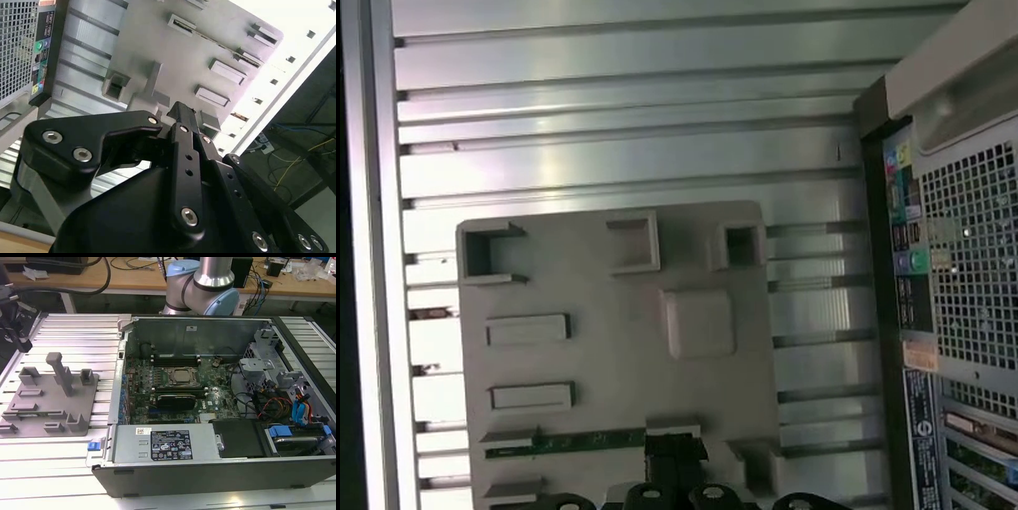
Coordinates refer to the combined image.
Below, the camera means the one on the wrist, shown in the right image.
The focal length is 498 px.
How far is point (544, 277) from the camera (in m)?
0.348
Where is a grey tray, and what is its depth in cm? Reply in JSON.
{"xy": [606, 337], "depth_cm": 34.7}
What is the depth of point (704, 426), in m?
0.347
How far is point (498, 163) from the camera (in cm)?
35.9
